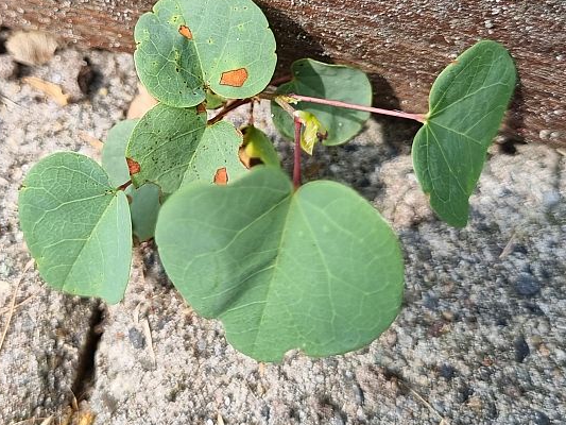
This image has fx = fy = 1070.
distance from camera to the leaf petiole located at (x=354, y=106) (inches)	7.1
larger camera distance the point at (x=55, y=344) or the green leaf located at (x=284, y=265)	point at (x=55, y=344)
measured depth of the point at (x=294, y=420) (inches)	7.0
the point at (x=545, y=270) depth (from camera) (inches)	7.6
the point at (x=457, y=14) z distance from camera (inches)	7.2
